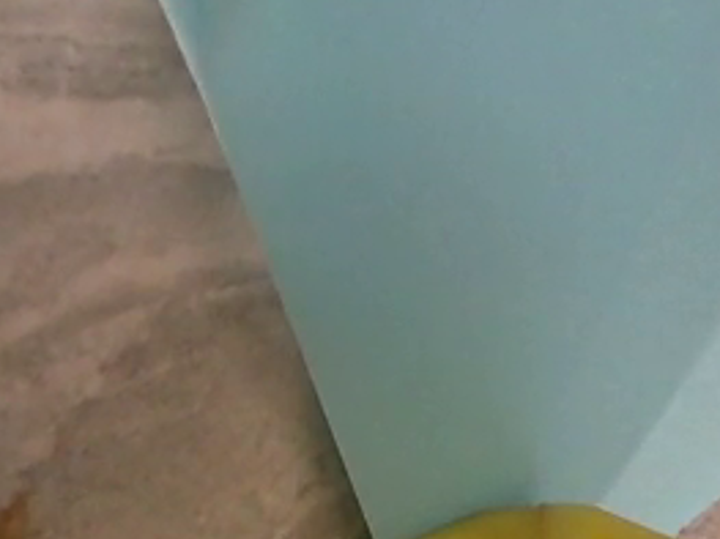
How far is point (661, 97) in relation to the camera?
0.291 ft

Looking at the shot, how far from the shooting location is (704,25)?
0.291 ft

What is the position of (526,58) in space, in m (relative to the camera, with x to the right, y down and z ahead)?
(0.013, -0.016, 0.081)

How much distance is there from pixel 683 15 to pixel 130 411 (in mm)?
54

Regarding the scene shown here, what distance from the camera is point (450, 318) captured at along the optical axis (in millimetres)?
86

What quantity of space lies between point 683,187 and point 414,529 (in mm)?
37

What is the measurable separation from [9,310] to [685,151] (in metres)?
0.056

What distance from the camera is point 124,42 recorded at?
0.221 feet

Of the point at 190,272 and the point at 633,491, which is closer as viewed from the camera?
the point at 190,272

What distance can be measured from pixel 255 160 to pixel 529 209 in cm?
2.4

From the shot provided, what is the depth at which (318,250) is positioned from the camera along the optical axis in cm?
7.8

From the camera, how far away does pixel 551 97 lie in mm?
84

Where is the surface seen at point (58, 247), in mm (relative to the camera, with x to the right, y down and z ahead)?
(-18, -2, 70)

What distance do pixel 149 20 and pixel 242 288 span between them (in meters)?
0.019

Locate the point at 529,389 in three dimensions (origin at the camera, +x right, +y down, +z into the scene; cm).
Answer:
(1.5, 1.0, 9.2)

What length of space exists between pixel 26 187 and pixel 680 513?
2.79 inches

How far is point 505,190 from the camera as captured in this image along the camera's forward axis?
84mm

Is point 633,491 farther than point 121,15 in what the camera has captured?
Yes

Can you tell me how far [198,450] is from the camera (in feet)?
0.258

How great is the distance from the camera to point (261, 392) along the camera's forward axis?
0.080 meters
